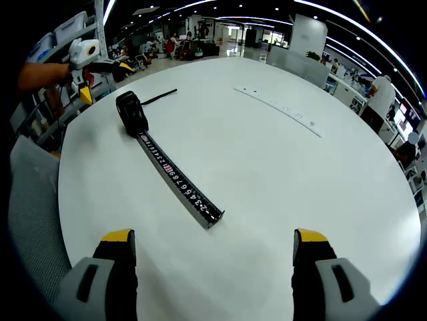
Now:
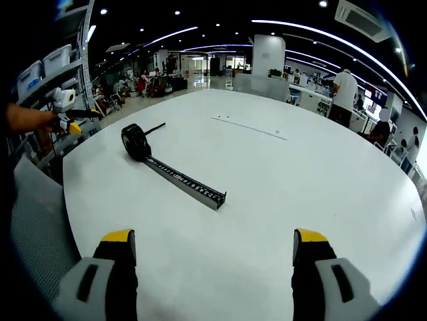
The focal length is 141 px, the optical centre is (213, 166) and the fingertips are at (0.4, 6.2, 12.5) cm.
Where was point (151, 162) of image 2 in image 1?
[144, 140]
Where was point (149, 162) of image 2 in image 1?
[141, 139]
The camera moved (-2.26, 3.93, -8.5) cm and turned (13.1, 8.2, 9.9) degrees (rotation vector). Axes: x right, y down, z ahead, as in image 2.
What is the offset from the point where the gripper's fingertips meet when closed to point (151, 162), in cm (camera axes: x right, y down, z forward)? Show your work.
In image 1: (144, 140)
Lens distortion: too large to triangulate
Depth by eye ≈ 31.0 cm
Right of the camera ≈ -14.6 cm
Down from the camera ≈ -0.9 cm
Offset = (right, down, depth) - fingertips = (-14.6, -0.9, 31.0) - (0.4, 6.2, 12.5) = (-15.0, -7.1, 18.5) cm
Between the fingers? no
